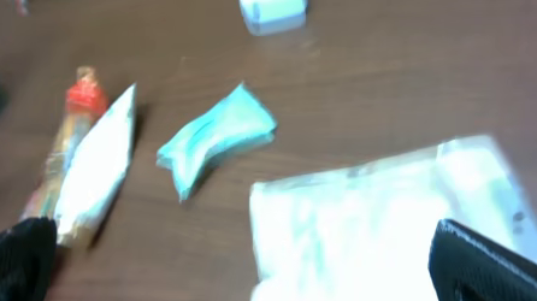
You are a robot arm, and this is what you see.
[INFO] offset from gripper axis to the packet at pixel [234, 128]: Left by 0.9 centimeters, then down by 14.6 centimeters
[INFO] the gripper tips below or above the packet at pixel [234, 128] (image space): Below
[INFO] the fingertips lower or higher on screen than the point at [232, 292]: Higher
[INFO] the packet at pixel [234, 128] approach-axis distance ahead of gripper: 31.9 centimeters
